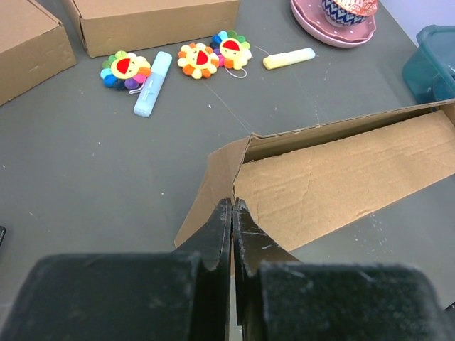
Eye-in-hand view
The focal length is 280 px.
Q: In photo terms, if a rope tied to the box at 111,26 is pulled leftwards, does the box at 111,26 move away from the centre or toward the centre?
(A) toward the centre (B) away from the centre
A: B
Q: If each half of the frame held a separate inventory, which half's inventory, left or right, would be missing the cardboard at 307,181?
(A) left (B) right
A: A
